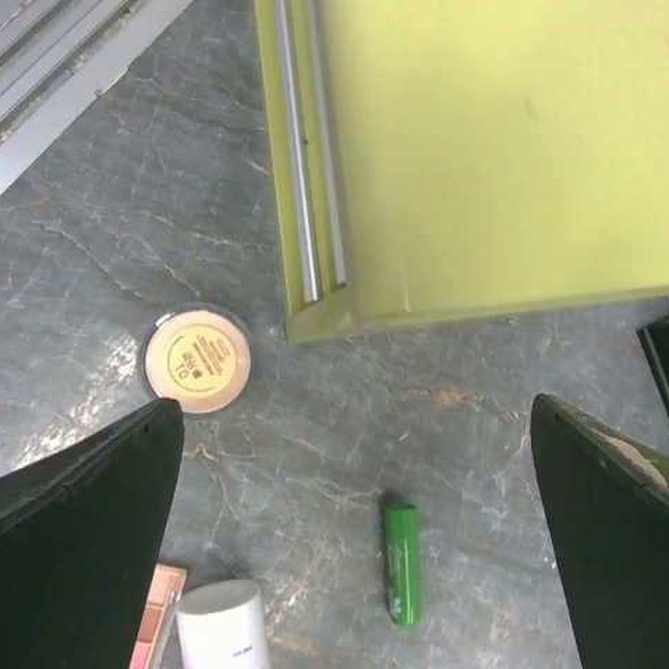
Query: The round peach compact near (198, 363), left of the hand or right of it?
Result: left
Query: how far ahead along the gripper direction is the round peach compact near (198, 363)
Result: approximately 10.8 centimetres
